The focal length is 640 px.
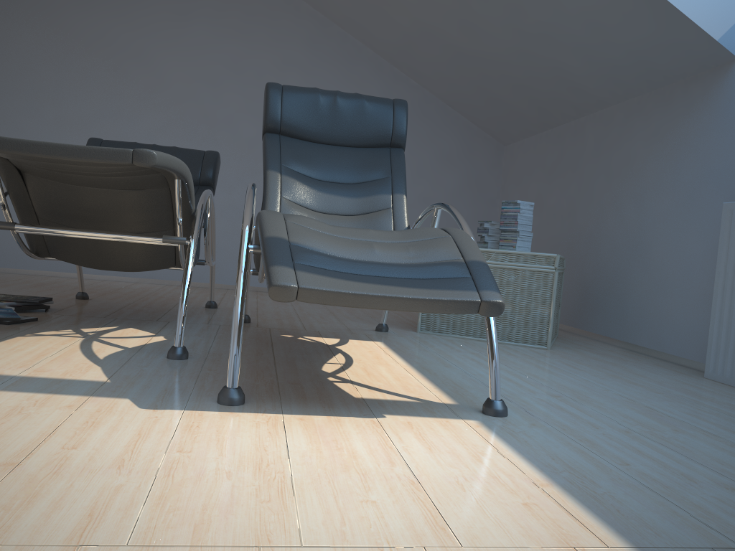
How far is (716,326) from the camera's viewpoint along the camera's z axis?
9.34 ft

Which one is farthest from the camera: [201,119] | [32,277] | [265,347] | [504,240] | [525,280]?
[201,119]

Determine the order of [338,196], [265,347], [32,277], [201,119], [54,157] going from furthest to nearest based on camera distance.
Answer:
[201,119], [32,277], [338,196], [265,347], [54,157]

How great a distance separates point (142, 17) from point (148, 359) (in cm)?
405

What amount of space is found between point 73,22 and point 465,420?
4.97 metres

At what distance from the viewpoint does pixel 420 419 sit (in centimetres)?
174

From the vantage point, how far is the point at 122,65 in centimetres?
526

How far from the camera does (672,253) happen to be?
3383mm

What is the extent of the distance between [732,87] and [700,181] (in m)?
0.46

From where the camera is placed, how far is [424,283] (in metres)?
1.73

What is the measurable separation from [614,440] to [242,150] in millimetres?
4410

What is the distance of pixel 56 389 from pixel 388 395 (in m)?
0.95

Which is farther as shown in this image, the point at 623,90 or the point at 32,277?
the point at 32,277

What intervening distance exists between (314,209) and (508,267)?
1.17m

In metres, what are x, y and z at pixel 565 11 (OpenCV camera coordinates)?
(1.08, -1.44, 3.47)

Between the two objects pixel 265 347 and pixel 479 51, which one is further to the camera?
pixel 479 51

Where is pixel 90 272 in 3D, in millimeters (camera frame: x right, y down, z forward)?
(-2311, -21, 5303)

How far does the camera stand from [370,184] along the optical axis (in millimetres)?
3057

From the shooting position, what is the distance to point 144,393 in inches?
69.1

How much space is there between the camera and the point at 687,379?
2822mm

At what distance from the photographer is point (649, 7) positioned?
3.05 metres

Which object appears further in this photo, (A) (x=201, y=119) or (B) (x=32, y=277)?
(A) (x=201, y=119)

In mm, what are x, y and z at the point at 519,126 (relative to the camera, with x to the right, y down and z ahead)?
(1252, -1228, 5250)
